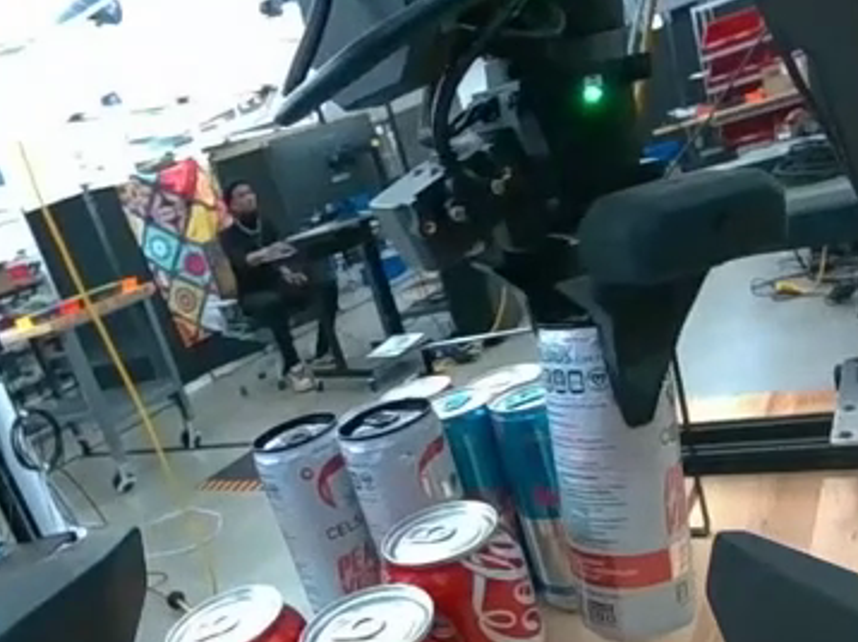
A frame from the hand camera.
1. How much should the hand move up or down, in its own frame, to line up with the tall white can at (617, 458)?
0.075 m down.
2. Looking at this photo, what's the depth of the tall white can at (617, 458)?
About 0.343 m.
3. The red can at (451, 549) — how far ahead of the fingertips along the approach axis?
About 0.196 m.
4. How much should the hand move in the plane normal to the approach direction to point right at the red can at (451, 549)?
0.028 m to the right / 0.107 m down.
